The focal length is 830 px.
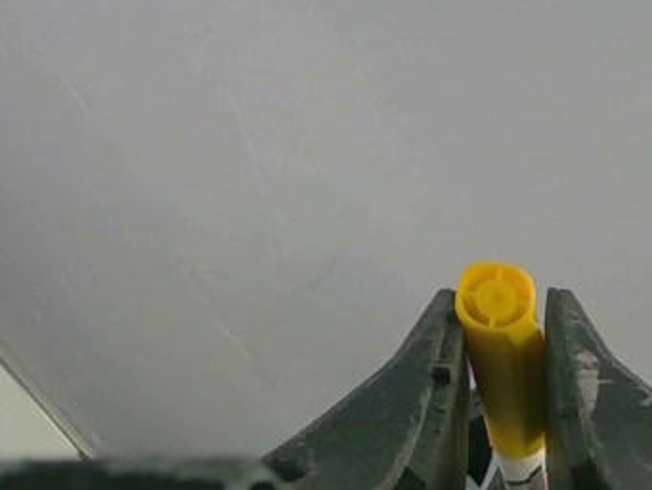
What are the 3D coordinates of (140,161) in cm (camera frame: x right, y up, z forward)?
(-15.5, 7.3, 77.0)

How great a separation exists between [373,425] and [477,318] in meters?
0.038

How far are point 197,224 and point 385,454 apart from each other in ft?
2.302

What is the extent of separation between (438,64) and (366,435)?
631mm

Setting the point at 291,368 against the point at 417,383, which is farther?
the point at 291,368

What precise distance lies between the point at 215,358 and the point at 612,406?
72.6cm

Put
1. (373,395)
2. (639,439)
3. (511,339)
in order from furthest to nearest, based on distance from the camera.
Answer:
(511,339) → (373,395) → (639,439)

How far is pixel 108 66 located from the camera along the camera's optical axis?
29.76 inches

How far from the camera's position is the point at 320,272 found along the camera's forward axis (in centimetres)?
75.5

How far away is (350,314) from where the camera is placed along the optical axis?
2.485 ft

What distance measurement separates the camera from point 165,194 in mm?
771

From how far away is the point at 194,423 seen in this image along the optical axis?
2.685 ft

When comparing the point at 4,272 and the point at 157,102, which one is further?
the point at 4,272

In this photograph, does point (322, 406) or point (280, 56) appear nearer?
point (280, 56)

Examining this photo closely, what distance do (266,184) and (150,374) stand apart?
0.212 meters

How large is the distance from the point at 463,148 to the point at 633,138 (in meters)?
0.146

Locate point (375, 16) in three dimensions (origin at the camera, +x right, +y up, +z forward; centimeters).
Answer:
(4.2, 19.0, 69.1)

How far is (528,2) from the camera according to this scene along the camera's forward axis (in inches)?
25.86

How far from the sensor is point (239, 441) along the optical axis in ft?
2.665

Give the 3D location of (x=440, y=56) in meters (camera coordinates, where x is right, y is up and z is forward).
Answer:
(0.096, 0.158, 0.685)

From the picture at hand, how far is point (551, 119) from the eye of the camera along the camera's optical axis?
0.675m

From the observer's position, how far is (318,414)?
78.8 cm

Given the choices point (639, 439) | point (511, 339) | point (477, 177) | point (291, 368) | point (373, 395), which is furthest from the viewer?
point (291, 368)
